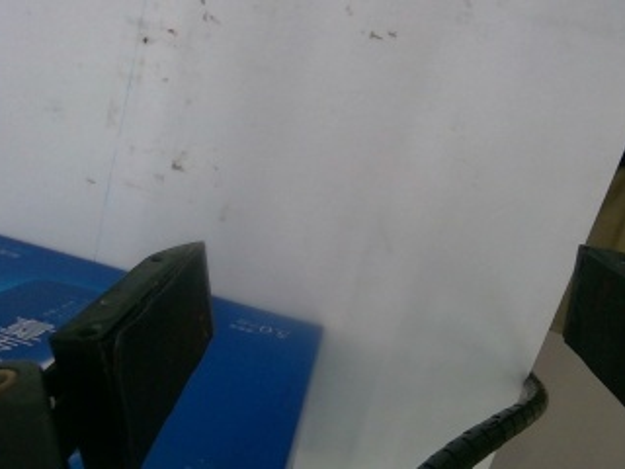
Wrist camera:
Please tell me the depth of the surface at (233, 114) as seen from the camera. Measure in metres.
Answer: 0.263
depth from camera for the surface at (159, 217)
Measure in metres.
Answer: 0.280
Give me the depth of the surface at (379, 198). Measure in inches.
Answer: 10.2
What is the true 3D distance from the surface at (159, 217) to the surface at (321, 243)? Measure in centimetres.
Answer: 10.5
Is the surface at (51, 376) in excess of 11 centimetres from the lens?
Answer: nope
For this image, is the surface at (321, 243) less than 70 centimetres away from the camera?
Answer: yep
